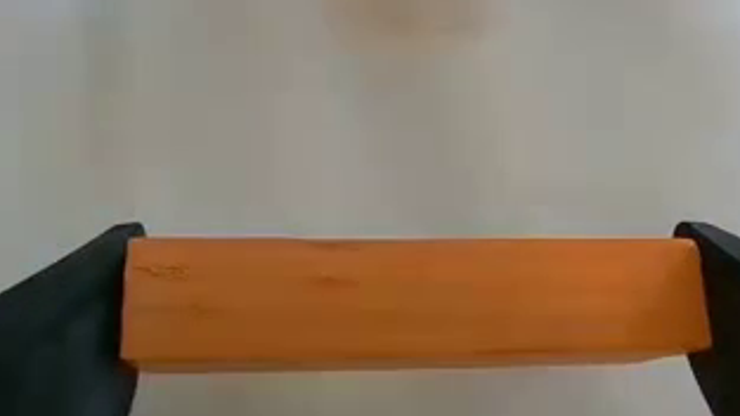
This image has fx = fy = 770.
How wide is the orange bar block located at column 412, row 301 from the gripper's point of view, in centimeters?
Answer: Approximately 1.5 cm.
Please estimate the real-world length of the orange bar block located at column 412, row 301, taking its longest visible dimension. In centimeters, please.
Answer: Approximately 7.1 cm.
